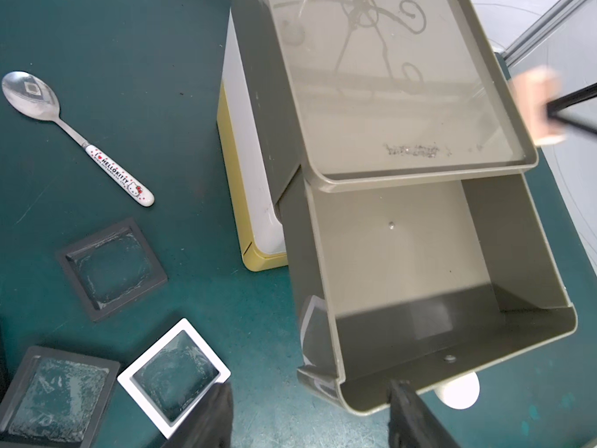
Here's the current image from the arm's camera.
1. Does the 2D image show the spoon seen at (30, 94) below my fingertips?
no
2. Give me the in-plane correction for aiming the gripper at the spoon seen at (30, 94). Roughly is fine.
28 cm to the left, 7 cm up
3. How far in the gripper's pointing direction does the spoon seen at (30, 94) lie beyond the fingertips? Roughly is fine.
25 cm
